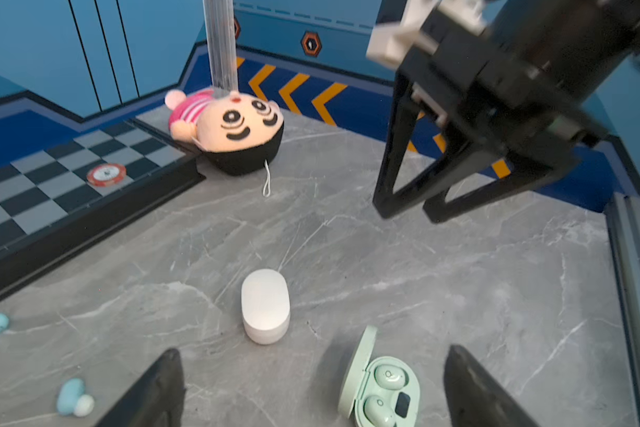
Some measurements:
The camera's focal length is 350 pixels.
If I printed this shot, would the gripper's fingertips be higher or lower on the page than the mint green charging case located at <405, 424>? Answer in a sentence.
In the shot, the gripper's fingertips appear higher than the mint green charging case located at <405, 424>.

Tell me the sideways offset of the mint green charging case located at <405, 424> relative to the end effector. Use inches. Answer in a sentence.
Lining my fingers up with the mint green charging case located at <405, 424> takes a sideways move of 2.4 in right.

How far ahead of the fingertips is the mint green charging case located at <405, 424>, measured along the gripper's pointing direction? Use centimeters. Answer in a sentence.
The forward offset of the mint green charging case located at <405, 424> from the gripper's fingertips along the approach axis is 7.3 cm.

